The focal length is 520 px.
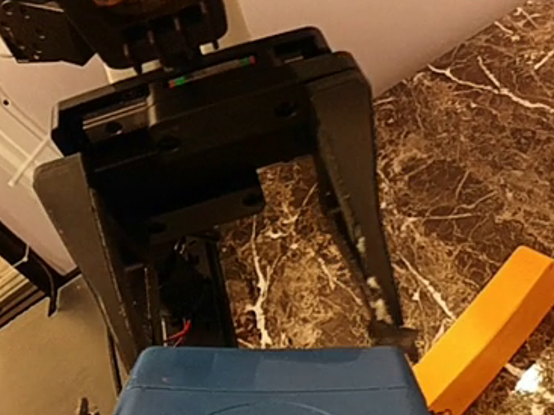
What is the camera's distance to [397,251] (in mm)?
475

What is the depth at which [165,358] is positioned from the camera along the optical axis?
0.323ft

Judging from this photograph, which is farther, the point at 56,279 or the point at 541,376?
the point at 56,279

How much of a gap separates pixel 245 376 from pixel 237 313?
44.4cm

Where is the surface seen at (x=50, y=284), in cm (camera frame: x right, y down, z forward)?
(-34.9, 12.1, 74.3)

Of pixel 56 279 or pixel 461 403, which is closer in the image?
pixel 461 403

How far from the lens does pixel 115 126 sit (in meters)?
0.171

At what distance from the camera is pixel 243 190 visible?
0.638 feet

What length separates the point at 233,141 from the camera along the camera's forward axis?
175mm

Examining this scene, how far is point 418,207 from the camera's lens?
19.55 inches

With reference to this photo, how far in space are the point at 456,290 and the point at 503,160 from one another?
0.495 feet

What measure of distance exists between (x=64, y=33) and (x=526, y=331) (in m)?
0.354

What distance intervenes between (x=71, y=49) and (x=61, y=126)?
0.288 ft

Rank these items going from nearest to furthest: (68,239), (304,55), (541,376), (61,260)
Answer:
1. (68,239)
2. (304,55)
3. (541,376)
4. (61,260)

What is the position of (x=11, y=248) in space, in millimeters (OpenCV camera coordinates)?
(-398, 64, 708)

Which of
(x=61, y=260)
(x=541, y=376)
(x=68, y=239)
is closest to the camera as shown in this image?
(x=68, y=239)

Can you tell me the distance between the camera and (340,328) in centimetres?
45.0

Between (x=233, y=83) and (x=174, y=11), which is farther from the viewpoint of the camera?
(x=233, y=83)

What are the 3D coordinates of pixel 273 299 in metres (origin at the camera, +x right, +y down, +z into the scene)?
(-0.003, 0.093, 0.517)

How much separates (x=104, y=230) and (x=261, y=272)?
1.325ft

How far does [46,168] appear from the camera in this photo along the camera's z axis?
0.156m

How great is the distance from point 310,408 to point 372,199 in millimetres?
75

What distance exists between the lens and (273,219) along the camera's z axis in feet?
1.980
